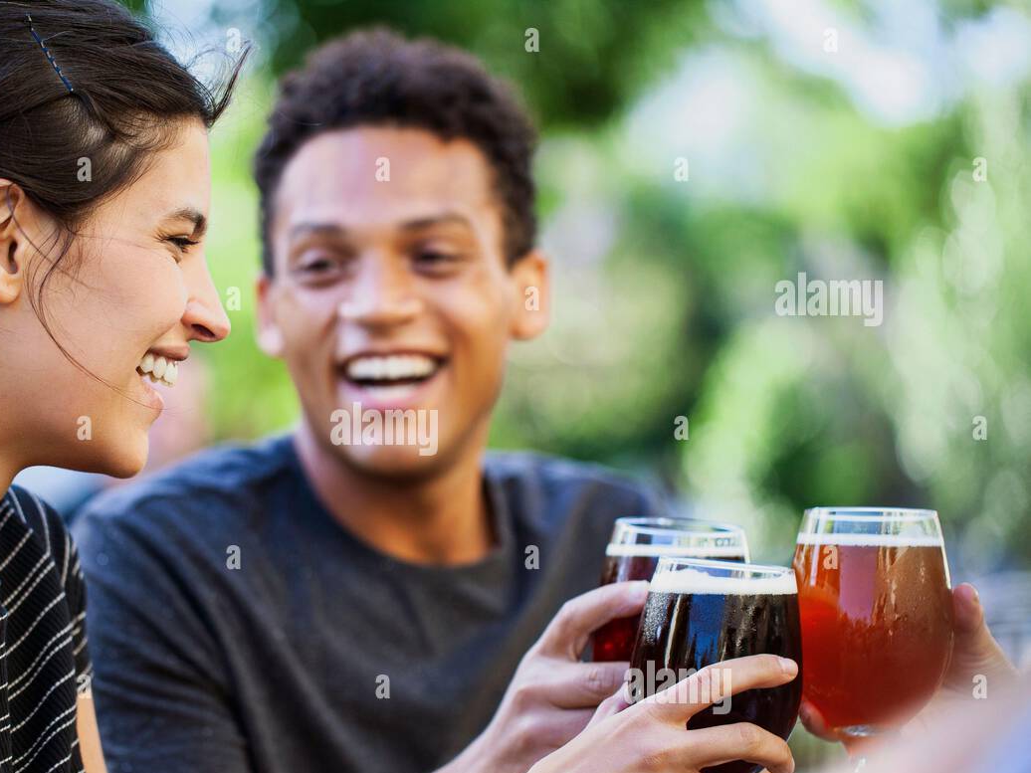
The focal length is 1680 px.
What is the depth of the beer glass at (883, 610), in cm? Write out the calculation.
Opposite edges: (860, 506), (876, 734)
Actual size ~ 12.0 cm
Size in the image = sqrt((876 - 860)**2 + (734 - 506)**2) = 229 px
Depth = focal length * actual size / size in the image = 1680 * 12.0 / 229 = 88.0 cm
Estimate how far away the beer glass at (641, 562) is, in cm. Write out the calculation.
Opposite edges: (603, 559), (749, 559)
Actual size ~ 8.2 cm
Size in the image = 749 - 603 = 146 px
Depth = focal length * actual size / size in the image = 1680 * 8.2 / 146 = 94.4 cm
